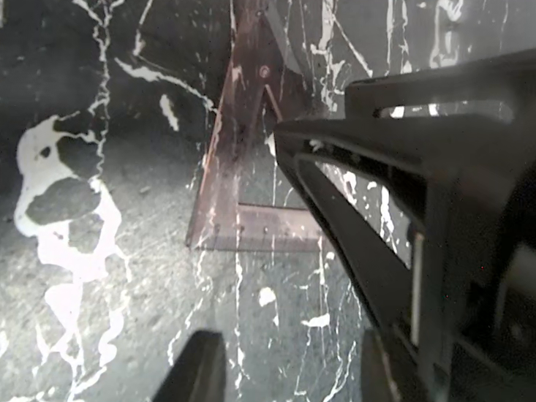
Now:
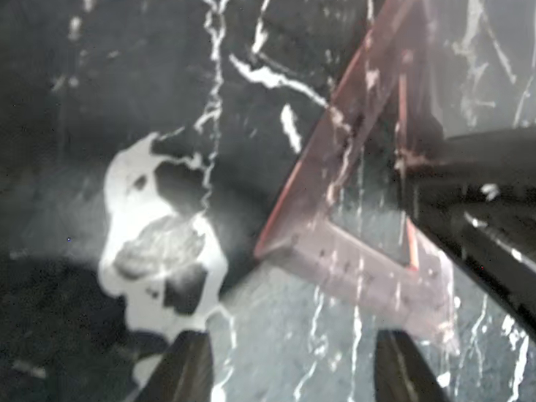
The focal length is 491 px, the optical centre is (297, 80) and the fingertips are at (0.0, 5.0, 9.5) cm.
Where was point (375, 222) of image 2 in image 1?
[249, 187]
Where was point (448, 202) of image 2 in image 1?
[293, 150]
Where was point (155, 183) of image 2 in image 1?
[57, 152]
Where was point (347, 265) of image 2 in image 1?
[225, 220]
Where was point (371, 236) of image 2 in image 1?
[246, 198]
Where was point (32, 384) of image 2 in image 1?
out of view
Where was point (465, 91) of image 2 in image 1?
[325, 83]
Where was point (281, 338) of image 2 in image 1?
[170, 276]
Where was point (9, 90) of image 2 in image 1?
out of view
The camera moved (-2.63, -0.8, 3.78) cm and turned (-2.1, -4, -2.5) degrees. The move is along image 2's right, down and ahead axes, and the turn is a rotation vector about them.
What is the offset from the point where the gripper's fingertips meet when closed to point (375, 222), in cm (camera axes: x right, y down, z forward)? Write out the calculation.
Same point in image 1: (249, 187)
Lens distortion: small
Corrected for the turn = (249, 187) rotated by (2.1, 4, 2.5) degrees = (279, 166)
Disparity in x = 279 - 375 = -96 px
Pixels from centre = 279 - 297 = -18 px
Depth = (focal length * move right - pixels from centre * move ahead) / disparity = (491 * (-2.63) - (-18) * 3.78) / (-96) = (-1291.33 - (-68.04)) / (-96) = -1223.29 / (-96) = 12.7 cm
Right of the camera ≈ 2.0 cm
Down from the camera ≈ 3.5 cm
From the fingertips = (right, down, depth) - fingertips = (2.0, 3.5, 12.7) - (0.0, 5.0, 9.5) = (2.0, -1.5, 3.2) cm
Would the fingertips close on that exact spot? no
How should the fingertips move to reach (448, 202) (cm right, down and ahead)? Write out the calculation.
Same point in image 1: (293, 150)
Lens distortion: small
Corrected for the turn = (293, 150) rotated by (2.1, 4, 2.5) degrees = (325, 132)
Disparity in x = 325 - 448 = -123 px
Pixels from centre = 325 - 297 = 28 px
Depth = (focal length * move right - pixels from centre * move ahead) / disparity = (491 * (-2.63) - 28 * 3.78) / (-123) = (-1291.33 - 105.84) / (-123) = -1397.17 / (-123) = 11.4 cm
Right of the camera = (x - centre x) * depth / focal length = (448 - 297) * 11.4 / 491 = 3.5 cm
Down from the camera = (y - centre y) * depth / focal length = (202 - 80) * 11.4 / 491 = 2.8 cm
From the fingertips = (right, down, depth) - fingertips = (3.5, 2.8, 11.4) - (0.0, 5.0, 9.5) = (3.5, -2.2, 1.9) cm
Would the fingertips close on that exact spot? no
